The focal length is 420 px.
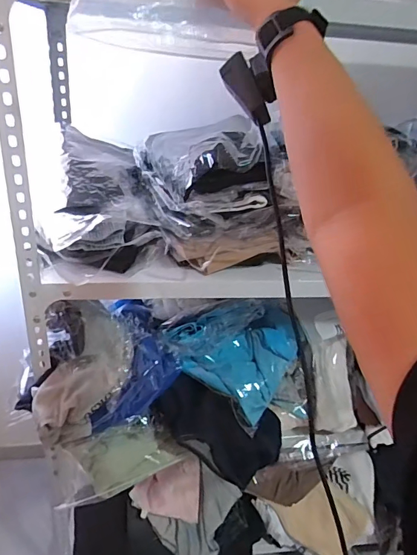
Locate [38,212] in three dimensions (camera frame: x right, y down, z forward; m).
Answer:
(-0.304, -0.118, 0.748)

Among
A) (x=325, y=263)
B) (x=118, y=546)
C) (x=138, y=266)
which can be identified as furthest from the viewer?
(x=118, y=546)

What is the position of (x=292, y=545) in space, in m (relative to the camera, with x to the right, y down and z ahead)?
(0.233, 0.749, 1.162)

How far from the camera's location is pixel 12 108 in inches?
20.52

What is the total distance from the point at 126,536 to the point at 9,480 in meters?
0.582

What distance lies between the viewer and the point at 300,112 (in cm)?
34.5

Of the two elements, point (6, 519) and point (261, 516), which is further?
point (6, 519)

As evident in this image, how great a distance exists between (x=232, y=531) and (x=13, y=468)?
87.8 cm

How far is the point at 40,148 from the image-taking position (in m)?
0.779

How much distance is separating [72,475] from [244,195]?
0.646m

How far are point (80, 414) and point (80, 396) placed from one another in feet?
0.105

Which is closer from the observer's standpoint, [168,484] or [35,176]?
[35,176]

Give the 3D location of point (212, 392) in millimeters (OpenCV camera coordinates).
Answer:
(8, 232, 840)

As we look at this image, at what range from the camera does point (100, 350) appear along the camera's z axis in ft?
2.518

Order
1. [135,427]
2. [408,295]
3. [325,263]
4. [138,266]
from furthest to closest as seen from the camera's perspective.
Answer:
[135,427], [138,266], [325,263], [408,295]

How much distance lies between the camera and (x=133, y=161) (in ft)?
2.819

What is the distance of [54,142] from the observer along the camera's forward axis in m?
0.796

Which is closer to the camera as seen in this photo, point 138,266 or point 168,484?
point 138,266

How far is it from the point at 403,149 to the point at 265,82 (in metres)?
0.446

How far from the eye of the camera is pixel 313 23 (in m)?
0.378

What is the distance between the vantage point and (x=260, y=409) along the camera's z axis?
0.851 meters

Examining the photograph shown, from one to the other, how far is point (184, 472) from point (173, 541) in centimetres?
17.2

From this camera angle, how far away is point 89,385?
2.373 ft
